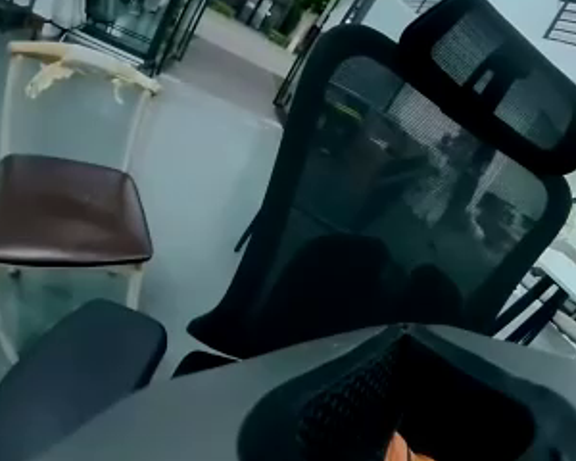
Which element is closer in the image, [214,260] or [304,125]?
[304,125]

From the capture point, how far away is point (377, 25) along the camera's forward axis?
2597mm

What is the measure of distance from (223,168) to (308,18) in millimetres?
2678

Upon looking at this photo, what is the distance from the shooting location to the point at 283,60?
4009mm

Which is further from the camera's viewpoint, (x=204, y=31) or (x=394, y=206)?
(x=204, y=31)

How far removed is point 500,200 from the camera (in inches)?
15.08

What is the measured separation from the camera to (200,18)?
2.87 metres

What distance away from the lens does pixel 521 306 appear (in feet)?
3.08

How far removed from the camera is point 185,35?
9.388 ft

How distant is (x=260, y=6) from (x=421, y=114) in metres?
4.07

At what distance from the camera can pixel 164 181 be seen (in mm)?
1758

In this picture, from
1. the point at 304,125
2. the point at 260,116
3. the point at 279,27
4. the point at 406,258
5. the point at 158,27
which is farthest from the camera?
the point at 279,27

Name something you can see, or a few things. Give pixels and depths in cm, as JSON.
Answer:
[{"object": "black office chair", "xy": [394, 200], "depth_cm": 39.7}]

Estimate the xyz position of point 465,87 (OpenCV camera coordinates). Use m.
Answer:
(0.236, -0.200, 0.317)

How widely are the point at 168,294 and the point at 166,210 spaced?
522mm

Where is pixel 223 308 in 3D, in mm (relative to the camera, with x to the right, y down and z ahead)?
(-93, 110, 443)

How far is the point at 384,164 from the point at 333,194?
0.278ft

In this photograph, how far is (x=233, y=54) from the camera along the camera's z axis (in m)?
3.90
